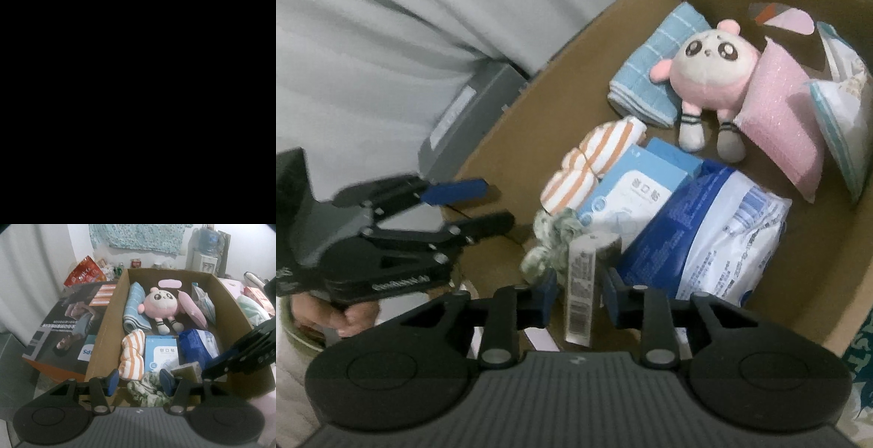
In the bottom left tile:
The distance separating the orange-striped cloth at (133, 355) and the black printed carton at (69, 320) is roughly 15.0 inches.
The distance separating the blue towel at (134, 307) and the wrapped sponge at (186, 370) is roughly 8.1 inches.
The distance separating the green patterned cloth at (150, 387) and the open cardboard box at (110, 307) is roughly 6.5 inches.
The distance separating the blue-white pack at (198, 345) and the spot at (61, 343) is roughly 17.1 inches.
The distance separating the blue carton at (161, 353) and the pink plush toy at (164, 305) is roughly 4.9 inches.
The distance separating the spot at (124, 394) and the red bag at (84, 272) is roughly 53.3 inches.
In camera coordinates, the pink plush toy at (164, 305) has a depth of 12.4 inches.
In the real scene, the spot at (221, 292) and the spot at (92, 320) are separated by 17.8 inches, point to point.
